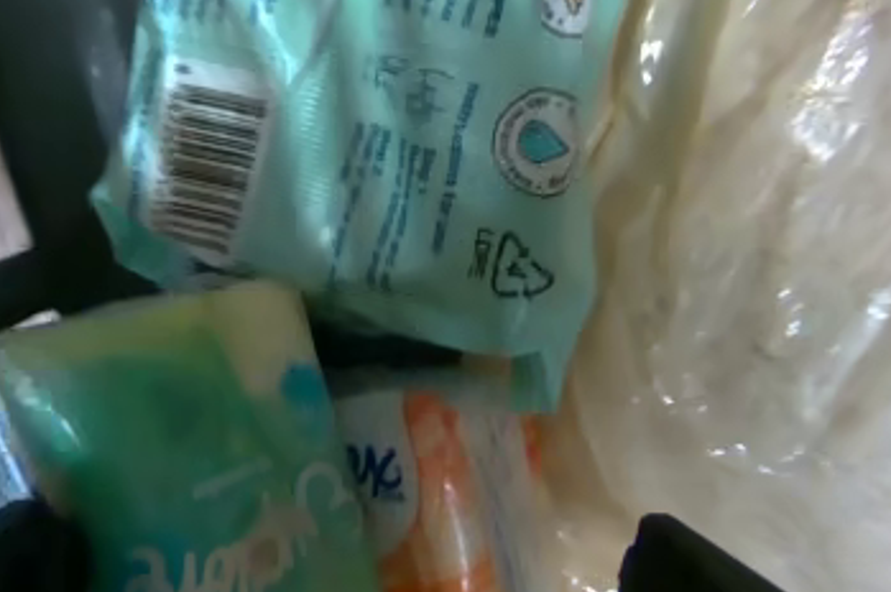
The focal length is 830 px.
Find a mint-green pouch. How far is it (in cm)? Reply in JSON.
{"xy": [389, 54], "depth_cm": 10.8}
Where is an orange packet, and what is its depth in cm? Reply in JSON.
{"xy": [450, 539], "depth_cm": 11.8}
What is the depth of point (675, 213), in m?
0.115
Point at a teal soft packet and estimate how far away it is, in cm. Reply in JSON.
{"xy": [210, 488], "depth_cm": 9.7}
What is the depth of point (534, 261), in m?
0.110
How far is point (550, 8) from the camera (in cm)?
10.2
